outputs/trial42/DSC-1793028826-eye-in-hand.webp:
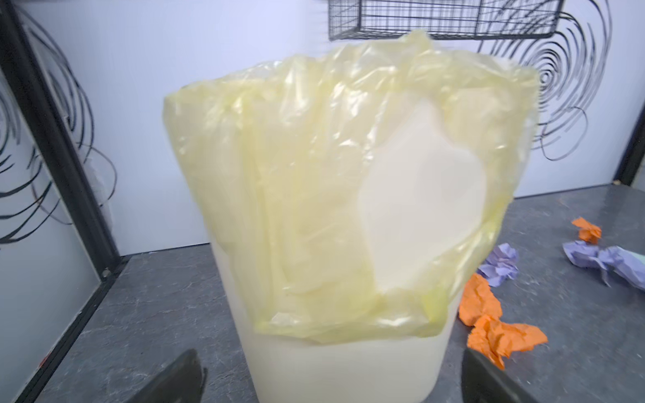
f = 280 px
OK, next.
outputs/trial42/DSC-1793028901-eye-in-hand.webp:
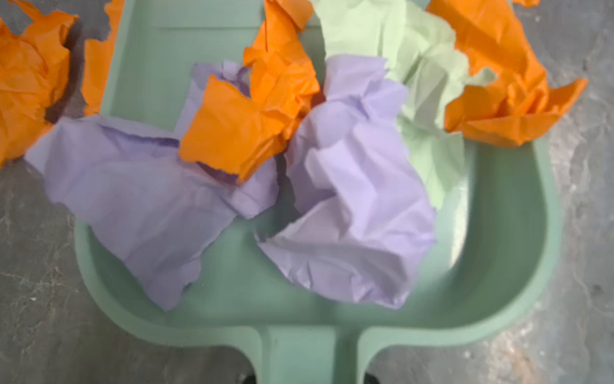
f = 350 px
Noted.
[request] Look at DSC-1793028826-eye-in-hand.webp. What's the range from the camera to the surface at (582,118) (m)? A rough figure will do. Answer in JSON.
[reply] {"answer_m": 0.62}
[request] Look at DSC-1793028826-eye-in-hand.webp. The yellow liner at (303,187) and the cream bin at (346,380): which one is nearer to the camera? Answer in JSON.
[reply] {"answer": "yellow liner"}
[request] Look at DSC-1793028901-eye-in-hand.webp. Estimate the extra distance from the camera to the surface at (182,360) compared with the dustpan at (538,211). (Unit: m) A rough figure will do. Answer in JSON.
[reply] {"answer_m": 0.05}
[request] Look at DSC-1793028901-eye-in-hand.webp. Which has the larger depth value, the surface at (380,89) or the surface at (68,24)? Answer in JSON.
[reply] {"answer": "surface at (68,24)"}
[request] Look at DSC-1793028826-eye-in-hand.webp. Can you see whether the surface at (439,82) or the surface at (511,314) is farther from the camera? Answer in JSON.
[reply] {"answer": "surface at (511,314)"}
